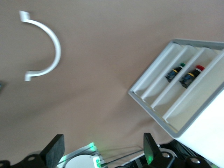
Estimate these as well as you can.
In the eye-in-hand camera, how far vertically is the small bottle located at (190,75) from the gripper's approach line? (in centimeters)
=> up by 7.1
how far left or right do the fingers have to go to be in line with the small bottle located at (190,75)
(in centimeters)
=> right by 24.8
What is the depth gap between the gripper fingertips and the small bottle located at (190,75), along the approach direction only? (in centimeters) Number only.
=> 25.7
